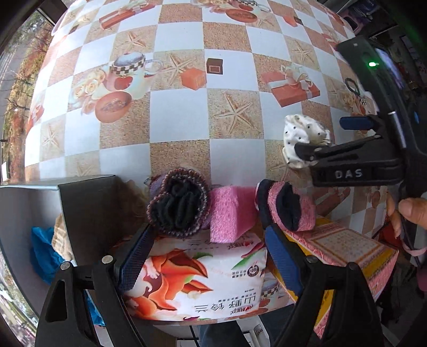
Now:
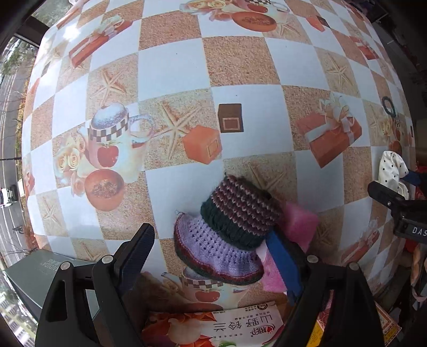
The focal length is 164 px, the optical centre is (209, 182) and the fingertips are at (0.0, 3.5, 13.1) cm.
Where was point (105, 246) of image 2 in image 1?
[98, 157]
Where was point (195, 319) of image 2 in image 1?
[169, 238]
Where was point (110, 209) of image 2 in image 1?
[114, 120]
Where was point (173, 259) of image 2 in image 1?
[158, 163]
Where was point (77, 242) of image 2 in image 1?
[70, 160]
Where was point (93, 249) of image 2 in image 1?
[84, 163]
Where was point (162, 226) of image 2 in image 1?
[154, 132]
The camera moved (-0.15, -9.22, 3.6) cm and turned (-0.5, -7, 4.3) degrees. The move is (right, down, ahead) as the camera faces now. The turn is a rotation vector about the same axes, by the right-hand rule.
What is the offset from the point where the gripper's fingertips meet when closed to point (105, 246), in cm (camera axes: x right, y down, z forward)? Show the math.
In image 1: (98, 157)
Lens distortion: too large to triangulate
Depth by eye ≈ 14.2 cm
Right of the camera ≈ -11.2 cm
Down from the camera ≈ 7.0 cm
From the fingertips = (right, down, depth) − fingertips = (-11.2, 7.0, 14.2) − (0.0, 3.5, 13.1) = (-11.2, 3.5, 1.1) cm
If I closed now, would that point be between the fingertips? no
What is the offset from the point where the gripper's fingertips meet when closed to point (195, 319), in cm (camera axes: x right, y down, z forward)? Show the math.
In image 1: (169, 238)
Lens distortion: too large to triangulate
Depth by eye ≈ 13.7 cm
Right of the camera ≈ -1.6 cm
Down from the camera ≈ 15.4 cm
From the fingertips = (right, down, depth) − fingertips = (-1.6, 15.4, 13.7) − (0.0, 3.5, 13.1) = (-1.6, 11.9, 0.6) cm
If I closed now, would that point be between the fingertips? no
